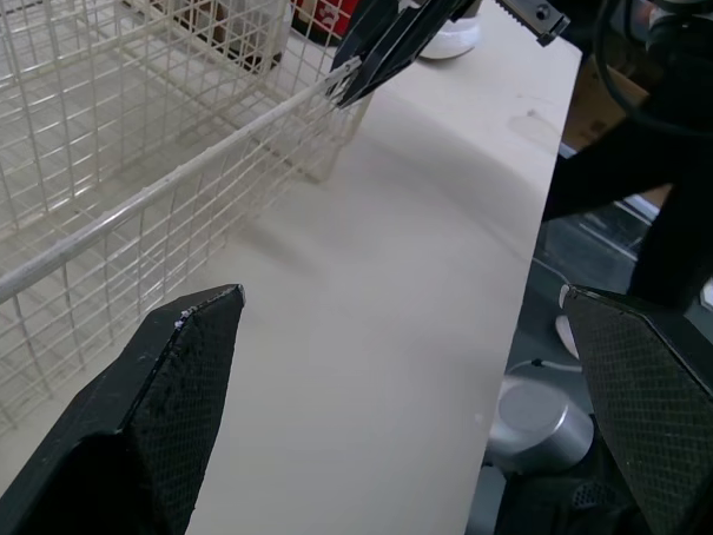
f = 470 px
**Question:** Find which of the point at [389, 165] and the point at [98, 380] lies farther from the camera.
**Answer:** point at [389, 165]

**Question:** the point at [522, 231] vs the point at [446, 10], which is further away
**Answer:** point at [522, 231]

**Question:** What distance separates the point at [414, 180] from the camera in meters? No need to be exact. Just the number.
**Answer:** 0.35

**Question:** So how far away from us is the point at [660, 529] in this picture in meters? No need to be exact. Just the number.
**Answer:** 0.07

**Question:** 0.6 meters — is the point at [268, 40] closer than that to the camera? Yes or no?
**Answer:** Yes.

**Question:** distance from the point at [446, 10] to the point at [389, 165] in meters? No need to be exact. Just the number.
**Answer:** 0.14

